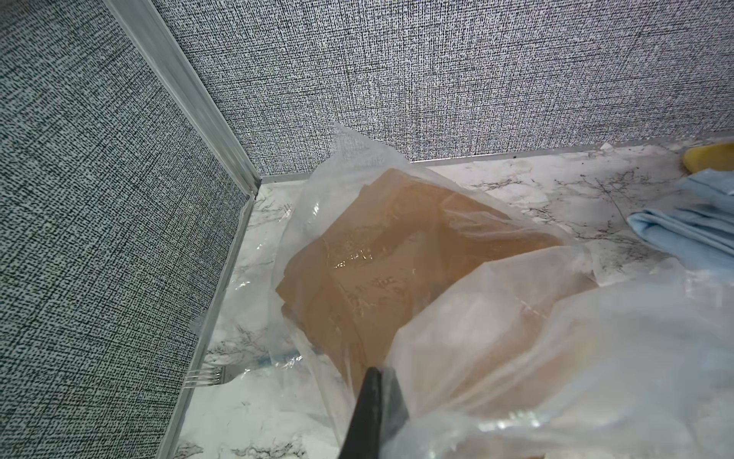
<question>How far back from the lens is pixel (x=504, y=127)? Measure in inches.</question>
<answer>21.4in, roughly.</answer>
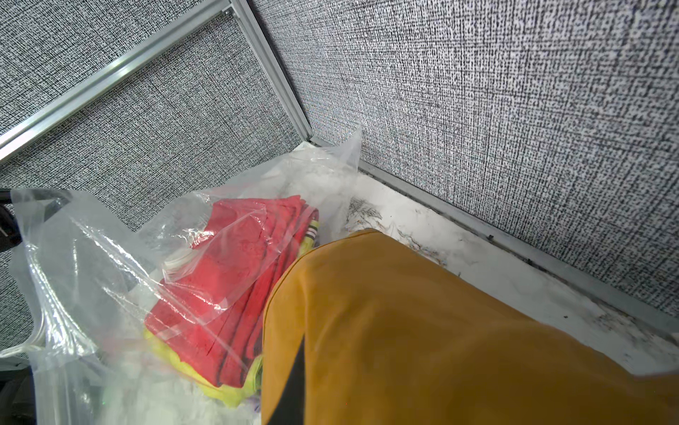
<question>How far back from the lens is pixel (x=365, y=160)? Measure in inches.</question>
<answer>23.2in, roughly.</answer>
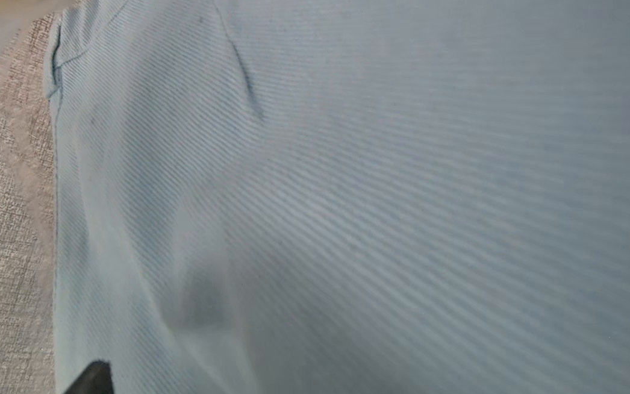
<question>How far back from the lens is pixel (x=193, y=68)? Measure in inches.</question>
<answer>4.2in, roughly.</answer>
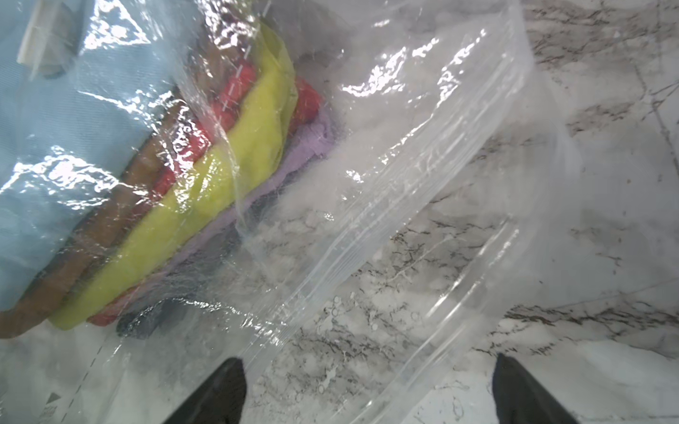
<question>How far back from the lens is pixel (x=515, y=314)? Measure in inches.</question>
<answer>6.7in, roughly.</answer>
